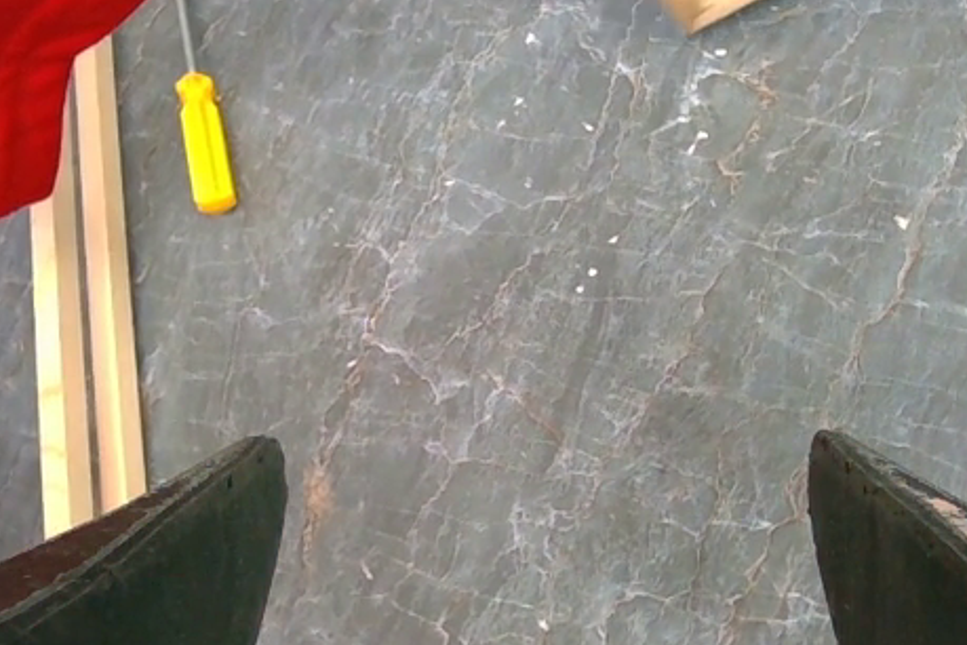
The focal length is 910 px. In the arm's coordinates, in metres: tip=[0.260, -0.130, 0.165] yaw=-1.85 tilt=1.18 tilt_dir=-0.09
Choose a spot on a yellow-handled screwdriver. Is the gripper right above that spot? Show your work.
Yellow-handled screwdriver: at (201, 121)
Where the gripper would land: (747, 518)
Error right in the image ≈ -0.220 m
Error up in the image ≈ 0.174 m
Image right, in the arm's axes = (cos(yaw), sin(yaw)) = (cos(-1.85), sin(-1.85)) = (-0.276, -0.961)
Image up, in the arm's axes = (-sin(yaw), cos(yaw)) = (0.961, -0.276)
Move = error right × image right + error up × image up = -0.220 × (-0.276, -0.961) + 0.174 × (0.961, -0.276) = (0.228, 0.163) m
New position = tip + move = (0.260, -0.130) + (0.228, 0.163) = (0.488, 0.033) m
Distance to move = √(0.228² + 0.163²) = 0.280 m
Lined up (within 0.02 m)? 0.280 ≥ 0.02, so no
